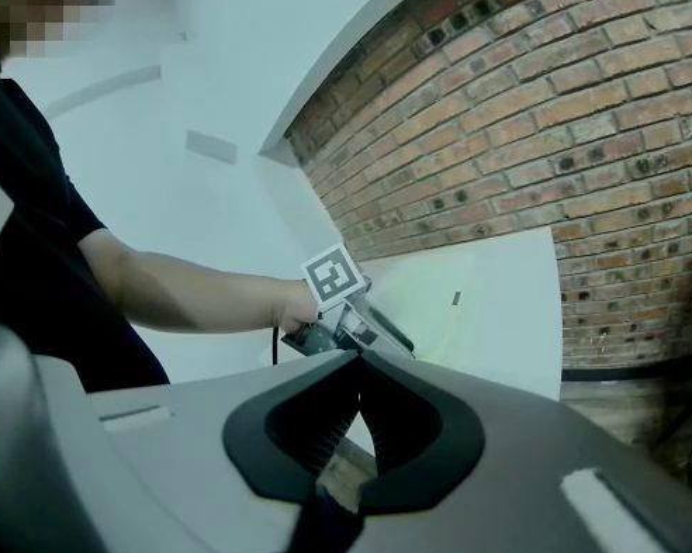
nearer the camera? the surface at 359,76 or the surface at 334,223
surface at 359,76
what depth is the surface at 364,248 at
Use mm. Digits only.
935
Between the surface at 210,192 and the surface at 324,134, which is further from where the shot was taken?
surface at 210,192
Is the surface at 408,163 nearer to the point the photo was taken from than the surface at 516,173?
No.
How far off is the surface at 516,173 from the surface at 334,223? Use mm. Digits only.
750
